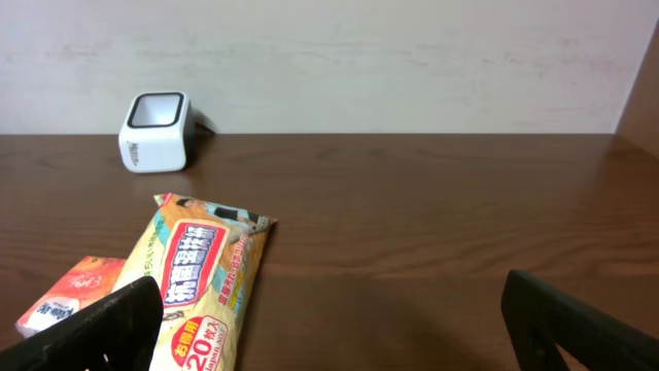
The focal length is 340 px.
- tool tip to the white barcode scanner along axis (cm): 37.3
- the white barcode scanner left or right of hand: left
